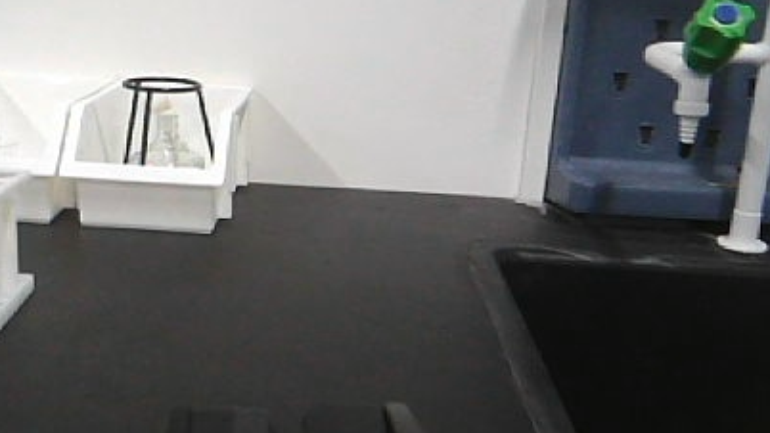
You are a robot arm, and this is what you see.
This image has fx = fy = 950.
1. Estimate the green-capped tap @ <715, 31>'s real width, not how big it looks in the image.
My estimate is 0.038 metres.
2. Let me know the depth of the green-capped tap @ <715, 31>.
Around 0.687 metres.
